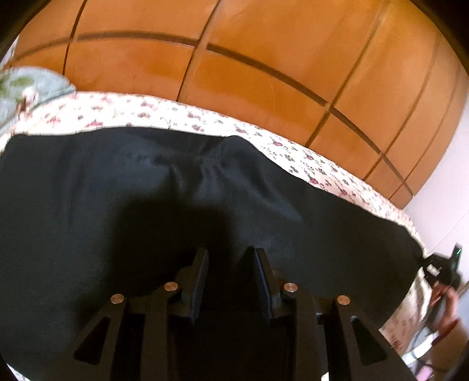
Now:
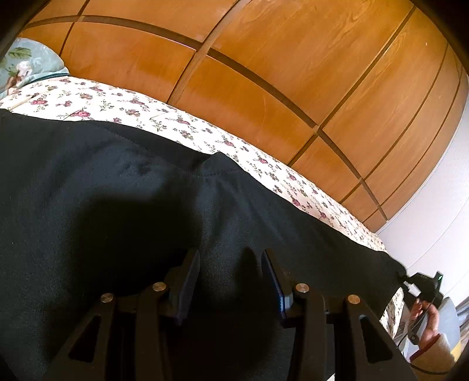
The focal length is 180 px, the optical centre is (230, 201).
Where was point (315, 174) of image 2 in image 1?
[333, 153]
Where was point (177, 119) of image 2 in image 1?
[188, 115]
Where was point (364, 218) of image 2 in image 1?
[390, 194]
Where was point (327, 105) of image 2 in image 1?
[335, 81]
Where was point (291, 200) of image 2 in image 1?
[308, 179]
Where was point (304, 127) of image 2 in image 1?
[315, 106]
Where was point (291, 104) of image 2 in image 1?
[298, 85]
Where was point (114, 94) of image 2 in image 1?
[123, 101]
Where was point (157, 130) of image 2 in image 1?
[168, 128]
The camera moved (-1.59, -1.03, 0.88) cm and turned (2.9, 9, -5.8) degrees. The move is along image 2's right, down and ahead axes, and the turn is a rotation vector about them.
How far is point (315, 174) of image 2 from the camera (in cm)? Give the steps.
Match in image 1: (333, 153)
Lens distortion: too large to triangulate
Depth by eye ≈ 58.7 cm
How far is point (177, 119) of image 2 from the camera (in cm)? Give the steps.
Match in image 1: (188, 115)
Lens distortion: too large to triangulate
Depth by eye ≈ 29.6 cm
